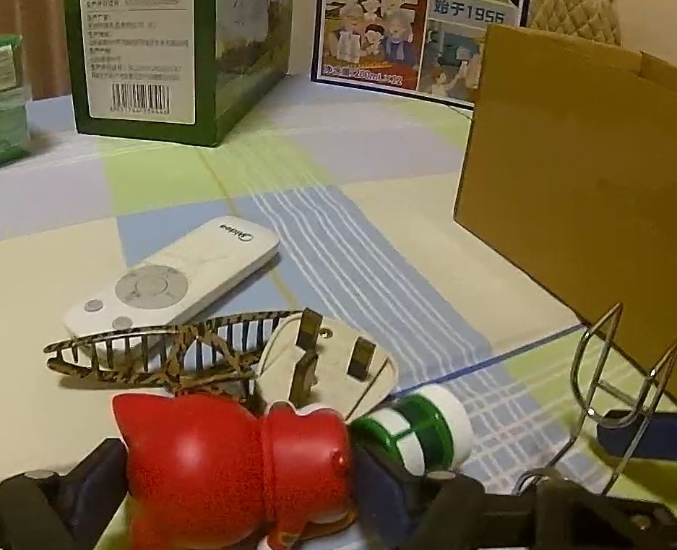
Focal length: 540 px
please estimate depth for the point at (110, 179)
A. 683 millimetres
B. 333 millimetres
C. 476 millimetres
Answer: B
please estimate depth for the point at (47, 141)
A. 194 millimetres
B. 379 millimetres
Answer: B
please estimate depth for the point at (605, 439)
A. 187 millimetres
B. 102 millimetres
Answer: A
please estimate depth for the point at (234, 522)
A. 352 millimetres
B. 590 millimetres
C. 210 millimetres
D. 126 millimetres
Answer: D
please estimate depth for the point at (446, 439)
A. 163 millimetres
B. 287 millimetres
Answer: A
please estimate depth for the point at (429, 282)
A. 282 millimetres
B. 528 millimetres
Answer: A
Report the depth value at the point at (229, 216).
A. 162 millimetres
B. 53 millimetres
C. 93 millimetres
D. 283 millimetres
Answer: D
